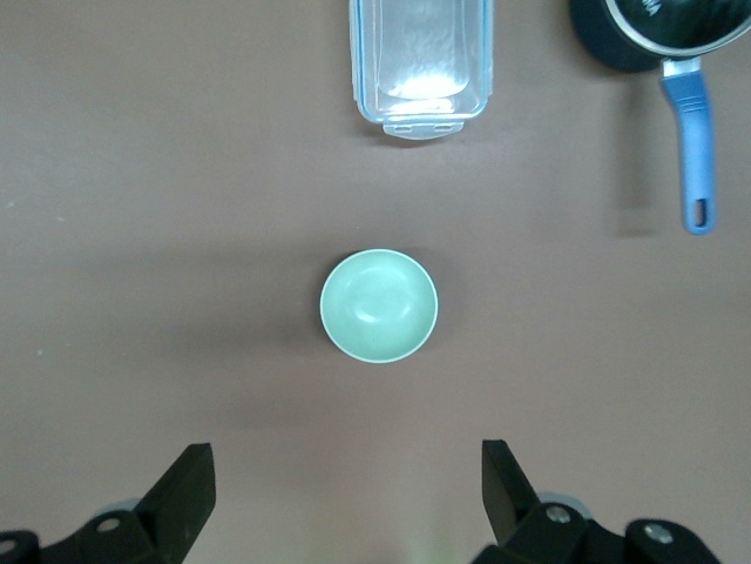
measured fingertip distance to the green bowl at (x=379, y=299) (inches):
15.7
